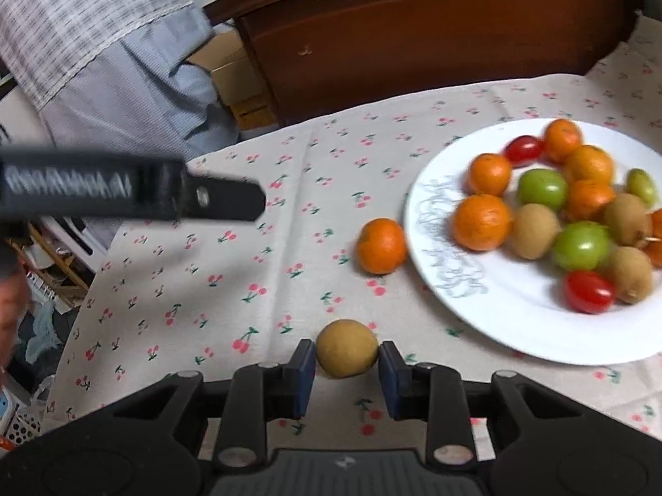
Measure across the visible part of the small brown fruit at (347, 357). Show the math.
Real size ≈ 2.3 cm
Endpoints: (347, 319), (347, 378)
Apparent size = 378 - 319 = 59 px
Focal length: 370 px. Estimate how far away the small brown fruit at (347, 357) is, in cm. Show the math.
Depth = focal length * real size / apparent size = 370 * 2.3 / 59 = 14.4 cm
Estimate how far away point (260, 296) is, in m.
0.229
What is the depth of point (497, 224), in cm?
17.6
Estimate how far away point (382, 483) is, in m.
0.050
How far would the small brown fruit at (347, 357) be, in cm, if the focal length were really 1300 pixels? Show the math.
Depth = focal length * real size / apparent size = 1300 * 2.3 / 59 = 50.7 cm
